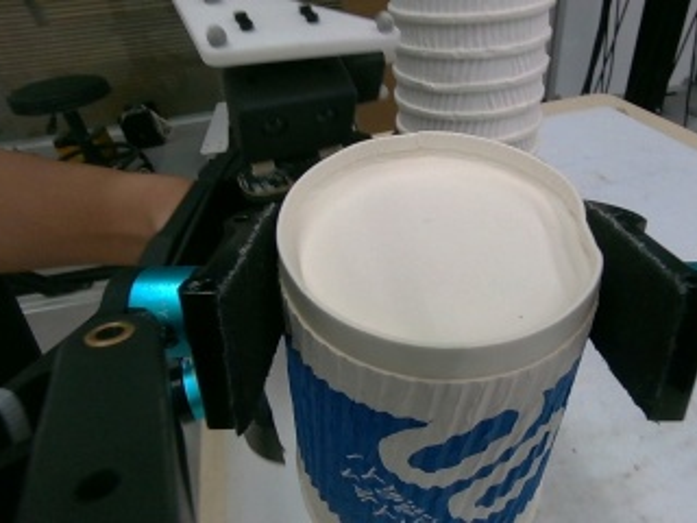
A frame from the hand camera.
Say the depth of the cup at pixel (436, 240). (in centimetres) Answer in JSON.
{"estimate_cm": 9.3}

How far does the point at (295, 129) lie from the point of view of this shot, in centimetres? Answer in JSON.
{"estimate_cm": 16.5}

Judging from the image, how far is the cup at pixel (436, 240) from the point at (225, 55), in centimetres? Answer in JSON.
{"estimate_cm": 9.2}

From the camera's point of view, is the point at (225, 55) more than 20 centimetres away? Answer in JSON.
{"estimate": false}

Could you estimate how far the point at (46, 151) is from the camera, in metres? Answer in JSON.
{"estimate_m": 2.435}

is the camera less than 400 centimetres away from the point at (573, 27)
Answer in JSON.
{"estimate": true}

